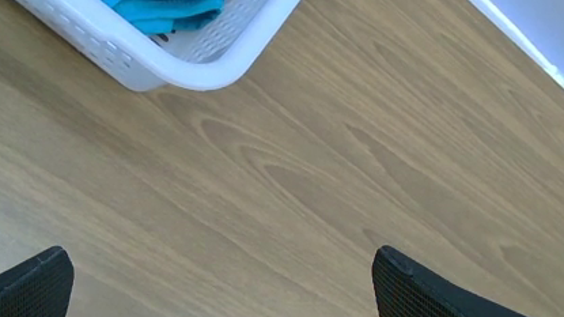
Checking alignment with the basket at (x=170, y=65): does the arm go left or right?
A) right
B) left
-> B
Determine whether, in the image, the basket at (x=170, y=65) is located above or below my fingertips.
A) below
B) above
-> B
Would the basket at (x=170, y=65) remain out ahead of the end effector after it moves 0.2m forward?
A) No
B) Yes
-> A
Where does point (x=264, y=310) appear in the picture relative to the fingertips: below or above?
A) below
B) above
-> A
